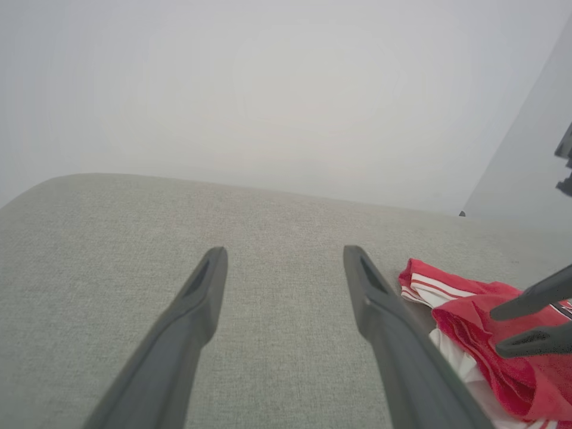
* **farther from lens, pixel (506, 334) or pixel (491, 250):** Pixel (491, 250)
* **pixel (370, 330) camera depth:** 79 mm
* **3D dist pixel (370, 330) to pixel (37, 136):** 884 mm
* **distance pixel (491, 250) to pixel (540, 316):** 197 mm
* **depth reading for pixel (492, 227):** 523 mm
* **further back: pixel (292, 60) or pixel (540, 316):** Pixel (292, 60)
